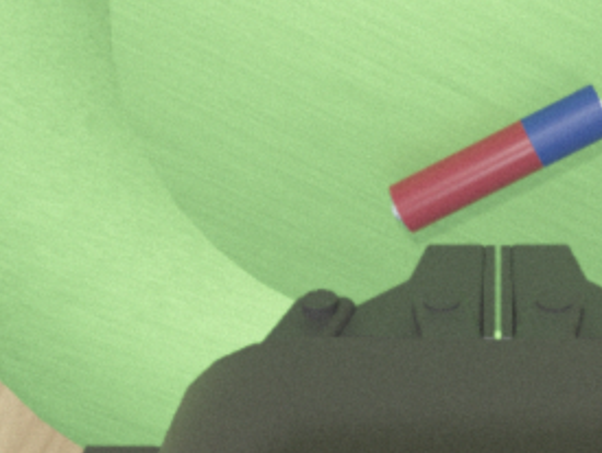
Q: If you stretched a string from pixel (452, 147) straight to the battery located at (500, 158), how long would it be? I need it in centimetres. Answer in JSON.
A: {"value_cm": 1.3}
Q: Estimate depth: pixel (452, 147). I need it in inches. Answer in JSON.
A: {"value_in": 8.6}
